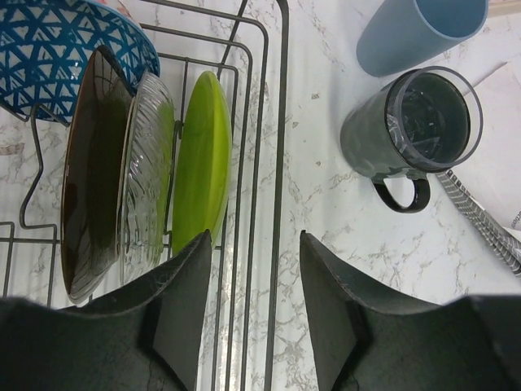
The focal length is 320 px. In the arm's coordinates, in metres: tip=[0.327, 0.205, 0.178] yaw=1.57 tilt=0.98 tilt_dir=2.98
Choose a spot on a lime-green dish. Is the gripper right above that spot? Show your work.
Lime-green dish: pixel (205, 150)
Spot straight below the gripper: (218, 233)
Gap right in the image ~ -0.021 m
Gap up in the image ~ 0.049 m
Image right, in the arm's axes = (cos(yaw), sin(yaw)) = (cos(1.57), sin(1.57)) = (0.001, 1.000)
Image up, in the arm's axes = (-sin(yaw), cos(yaw)) = (-1.000, 0.001)
Move = gap right * image right + gap up * image up = -0.021 * (0.001, 1.000) + 0.049 * (-1.000, 0.001) = (-0.049, -0.021) m
Goal = tip + move = (0.327, 0.205) + (-0.049, -0.021) = (0.278, 0.184) m
Distance to move = sqrt((-0.049)**2 + (-0.021)**2) = 0.053 m
Lined up (within 0.02 m)? 0.053 >= 0.02, so no
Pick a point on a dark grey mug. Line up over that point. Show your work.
Dark grey mug: pixel (418, 128)
Spot straight below the gripper: (218, 233)
Gap right in the image ~ 0.193 m
Gap up in the image ~ 0.102 m
Image right, in the arm's axes = (cos(yaw), sin(yaw)) = (cos(1.57), sin(1.57)) = (0.001, 1.000)
Image up, in the arm's axes = (-sin(yaw), cos(yaw)) = (-1.000, 0.001)
Move = gap right * image right + gap up * image up = 0.193 * (0.001, 1.000) + 0.102 * (-1.000, 0.001) = (-0.102, 0.193) m
Goal = tip + move = (0.327, 0.205) + (-0.102, 0.193) = (0.225, 0.398) m
Distance to move = sqrt((-0.102)**2 + 0.193**2) = 0.218 m
Lined up already (within 0.02 m)? 0.218 >= 0.02, so no
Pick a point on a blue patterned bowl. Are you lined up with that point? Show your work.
Blue patterned bowl: pixel (50, 37)
Spot straight below the gripper: (218, 233)
Gap right in the image ~ -0.131 m
Gap up in the image ~ 0.146 m
Image right, in the arm's axes = (cos(yaw), sin(yaw)) = (cos(1.57), sin(1.57)) = (0.001, 1.000)
Image up, in the arm's axes = (-sin(yaw), cos(yaw)) = (-1.000, 0.001)
Move = gap right * image right + gap up * image up = -0.131 * (0.001, 1.000) + 0.146 * (-1.000, 0.001) = (-0.146, -0.131) m
Goal = tip + move = (0.327, 0.205) + (-0.146, -0.131) = (0.181, 0.074) m
Distance to move = sqrt((-0.146)**2 + (-0.131)**2) = 0.196 m
Lined up (within 0.02 m)? 0.196 >= 0.02, so no
